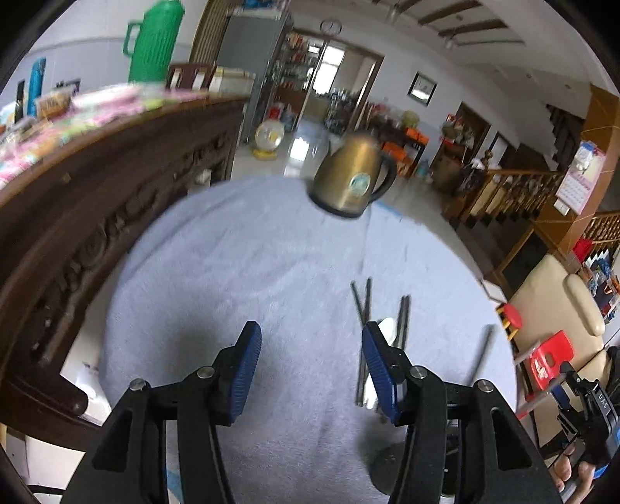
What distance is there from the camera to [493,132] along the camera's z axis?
3.31 metres

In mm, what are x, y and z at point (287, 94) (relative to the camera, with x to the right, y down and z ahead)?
(-368, -2971, 3330)

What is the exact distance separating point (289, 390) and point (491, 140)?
5.83 meters

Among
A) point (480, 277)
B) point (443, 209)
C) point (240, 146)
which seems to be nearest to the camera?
point (480, 277)

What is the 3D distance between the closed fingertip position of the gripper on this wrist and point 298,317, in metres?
0.21

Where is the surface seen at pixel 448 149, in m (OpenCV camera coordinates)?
(2.853, -2.374, 3.822)

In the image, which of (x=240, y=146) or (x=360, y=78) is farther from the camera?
(x=360, y=78)

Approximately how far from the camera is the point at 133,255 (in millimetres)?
306

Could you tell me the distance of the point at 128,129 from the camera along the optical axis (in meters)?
0.19

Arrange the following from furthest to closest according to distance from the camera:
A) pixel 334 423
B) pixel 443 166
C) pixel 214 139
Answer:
1. pixel 443 166
2. pixel 214 139
3. pixel 334 423

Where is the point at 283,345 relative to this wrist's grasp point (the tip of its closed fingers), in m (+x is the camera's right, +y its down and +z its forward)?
(-0.032, 0.066, 0.162)

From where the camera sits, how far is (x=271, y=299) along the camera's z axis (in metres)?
0.34

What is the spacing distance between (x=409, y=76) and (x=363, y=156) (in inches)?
170.04

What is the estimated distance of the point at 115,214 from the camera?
237mm

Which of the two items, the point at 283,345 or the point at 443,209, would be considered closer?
the point at 283,345

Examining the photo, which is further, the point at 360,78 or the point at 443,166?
the point at 443,166

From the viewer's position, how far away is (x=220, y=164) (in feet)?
2.28

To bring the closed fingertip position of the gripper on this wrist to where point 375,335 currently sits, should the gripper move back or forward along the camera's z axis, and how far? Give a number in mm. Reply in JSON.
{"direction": "back", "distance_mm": 33}

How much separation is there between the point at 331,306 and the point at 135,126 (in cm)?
38.8

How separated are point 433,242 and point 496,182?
276.9cm

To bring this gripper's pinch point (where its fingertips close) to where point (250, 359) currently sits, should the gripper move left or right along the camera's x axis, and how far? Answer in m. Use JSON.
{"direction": "left", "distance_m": 0.025}

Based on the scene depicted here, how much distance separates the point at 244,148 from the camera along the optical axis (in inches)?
93.44

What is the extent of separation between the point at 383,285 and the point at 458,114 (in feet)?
16.40

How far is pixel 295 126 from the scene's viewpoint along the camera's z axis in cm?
353.7

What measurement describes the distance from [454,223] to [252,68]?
3121mm

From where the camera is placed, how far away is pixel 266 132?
2.12 metres

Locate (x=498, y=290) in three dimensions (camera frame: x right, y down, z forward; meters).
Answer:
(1.548, 0.198, 1.491)
